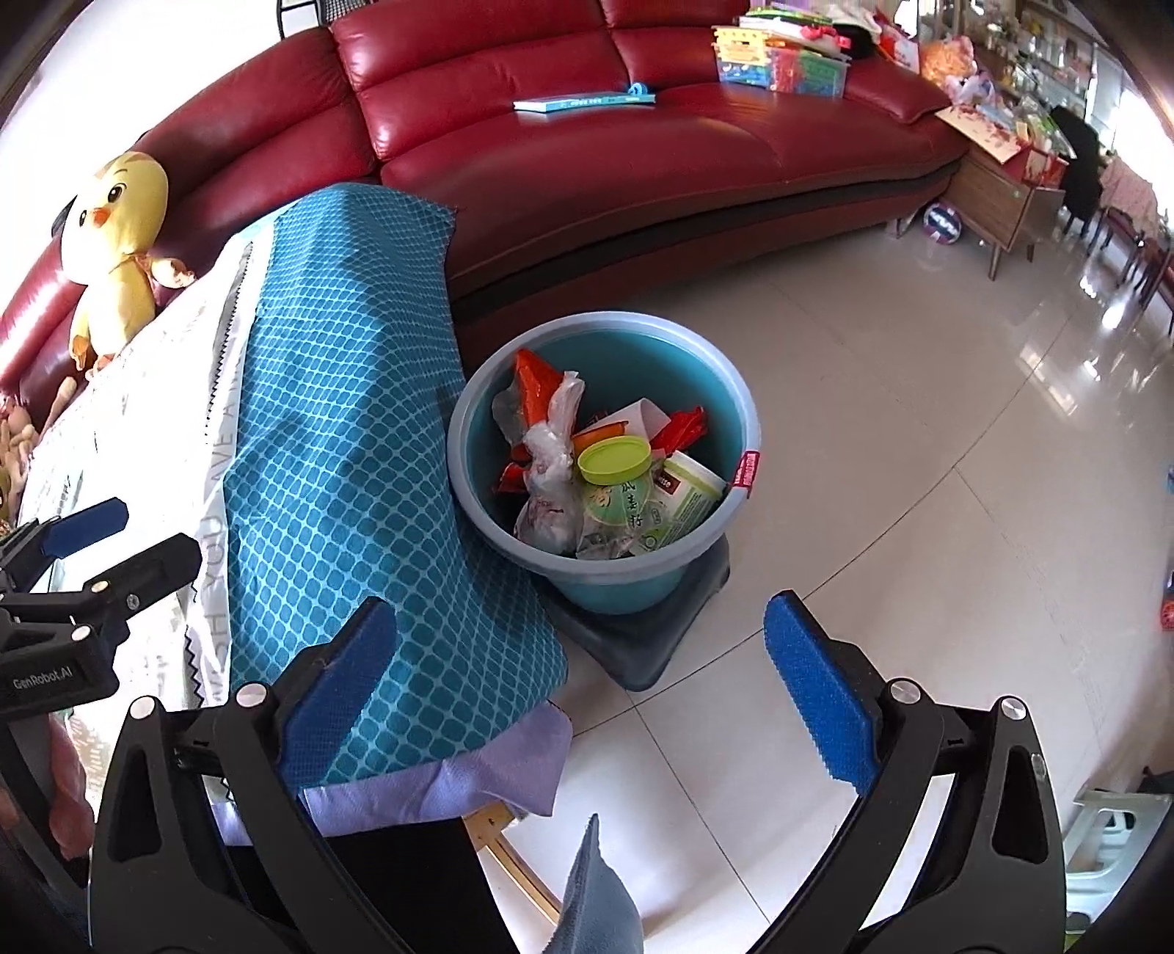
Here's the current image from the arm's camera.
To touch the green lid, would the camera have to travel farther than the book is from it?
Answer:
No.
If someone said the book is farther from the camera than the green lid, would they be right or wrong?
Answer:
Right.
If you read the image row by row starting at the top edge, which of the green lid or the book comes up first?
Answer:
The book.
